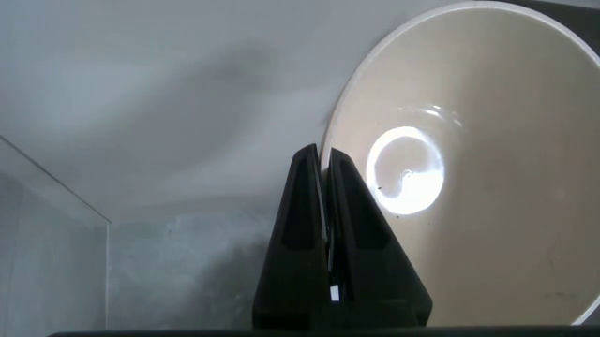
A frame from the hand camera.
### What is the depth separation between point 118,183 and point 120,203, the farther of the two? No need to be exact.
85 mm

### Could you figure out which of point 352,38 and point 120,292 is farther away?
point 120,292

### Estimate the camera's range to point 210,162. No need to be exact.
445 mm

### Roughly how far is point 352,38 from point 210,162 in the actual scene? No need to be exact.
267 mm

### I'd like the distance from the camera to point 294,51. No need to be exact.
274 mm

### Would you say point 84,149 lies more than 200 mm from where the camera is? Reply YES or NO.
YES

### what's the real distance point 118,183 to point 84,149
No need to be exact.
111 mm

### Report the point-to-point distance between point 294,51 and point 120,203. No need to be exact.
424 mm

